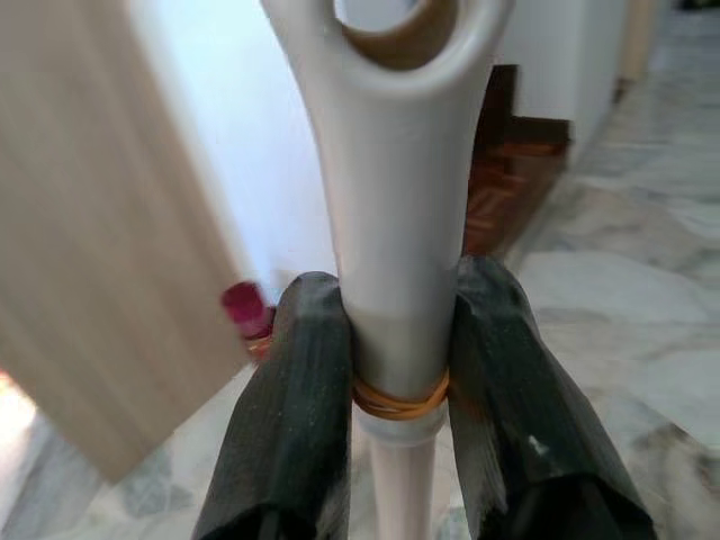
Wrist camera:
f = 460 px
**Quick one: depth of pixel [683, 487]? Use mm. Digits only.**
768

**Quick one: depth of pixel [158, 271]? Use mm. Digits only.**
871

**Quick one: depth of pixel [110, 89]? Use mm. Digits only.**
754

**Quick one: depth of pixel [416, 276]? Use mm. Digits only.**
71

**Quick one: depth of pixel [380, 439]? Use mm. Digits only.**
99

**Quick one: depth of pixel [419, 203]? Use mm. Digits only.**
64

